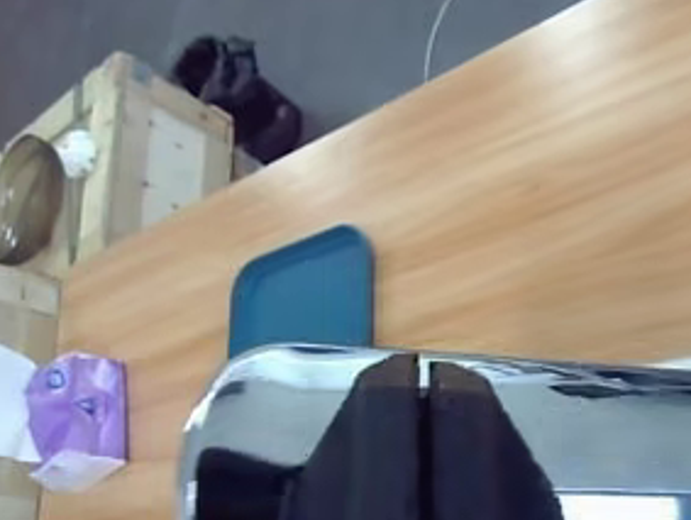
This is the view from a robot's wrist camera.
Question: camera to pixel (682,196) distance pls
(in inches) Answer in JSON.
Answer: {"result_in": 16.8}

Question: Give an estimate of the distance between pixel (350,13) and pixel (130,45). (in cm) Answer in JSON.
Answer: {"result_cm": 114.6}

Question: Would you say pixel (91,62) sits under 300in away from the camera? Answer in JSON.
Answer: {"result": true}

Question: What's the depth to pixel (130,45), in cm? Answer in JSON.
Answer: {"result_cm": 283.8}

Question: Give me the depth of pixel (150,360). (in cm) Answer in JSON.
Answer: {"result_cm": 77.1}

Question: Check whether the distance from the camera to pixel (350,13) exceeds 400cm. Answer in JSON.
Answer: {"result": false}

